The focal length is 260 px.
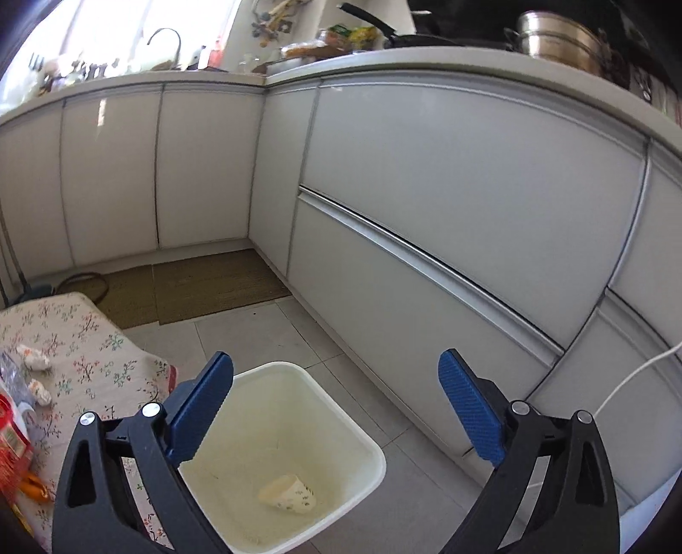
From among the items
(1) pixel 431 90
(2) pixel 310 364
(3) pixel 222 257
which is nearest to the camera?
(1) pixel 431 90

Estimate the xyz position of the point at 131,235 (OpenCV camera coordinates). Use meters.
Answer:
(-0.778, -0.175, 0.769)

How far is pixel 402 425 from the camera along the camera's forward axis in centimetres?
57.0

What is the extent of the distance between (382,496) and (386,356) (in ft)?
1.044

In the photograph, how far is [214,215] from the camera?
957 mm

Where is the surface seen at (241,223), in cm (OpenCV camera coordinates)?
(-40.3, -25.1, 105.3)

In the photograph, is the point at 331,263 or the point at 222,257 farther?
the point at 222,257

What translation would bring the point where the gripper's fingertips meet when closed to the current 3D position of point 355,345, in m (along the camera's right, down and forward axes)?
(0.047, 0.119, 0.503)

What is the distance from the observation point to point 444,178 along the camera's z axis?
0.369 m

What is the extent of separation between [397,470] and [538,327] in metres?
0.423

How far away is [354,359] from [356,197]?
407 millimetres

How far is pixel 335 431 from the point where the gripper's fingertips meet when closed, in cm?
25.0

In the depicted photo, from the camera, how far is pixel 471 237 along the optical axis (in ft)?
1.162

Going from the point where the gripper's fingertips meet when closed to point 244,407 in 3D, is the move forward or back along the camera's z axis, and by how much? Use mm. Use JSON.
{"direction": "forward", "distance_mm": 218}

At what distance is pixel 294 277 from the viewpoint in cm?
82.1

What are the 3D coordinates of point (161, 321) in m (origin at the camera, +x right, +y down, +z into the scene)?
(-0.546, 0.126, 0.686)

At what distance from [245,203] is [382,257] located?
74.1cm

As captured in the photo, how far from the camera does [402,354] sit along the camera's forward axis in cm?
50.9

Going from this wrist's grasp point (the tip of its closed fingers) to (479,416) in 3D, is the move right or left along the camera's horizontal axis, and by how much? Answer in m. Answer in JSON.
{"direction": "right", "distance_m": 0.046}

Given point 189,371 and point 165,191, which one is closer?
point 189,371

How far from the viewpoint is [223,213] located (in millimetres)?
979

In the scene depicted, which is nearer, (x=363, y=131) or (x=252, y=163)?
(x=363, y=131)

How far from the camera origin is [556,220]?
0.798 ft

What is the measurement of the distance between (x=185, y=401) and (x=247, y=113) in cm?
103.3

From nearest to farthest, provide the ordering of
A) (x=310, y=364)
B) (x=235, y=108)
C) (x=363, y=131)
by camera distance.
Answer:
(x=363, y=131)
(x=310, y=364)
(x=235, y=108)

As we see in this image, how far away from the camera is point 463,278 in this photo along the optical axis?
14.78 inches

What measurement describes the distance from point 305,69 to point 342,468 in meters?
0.913
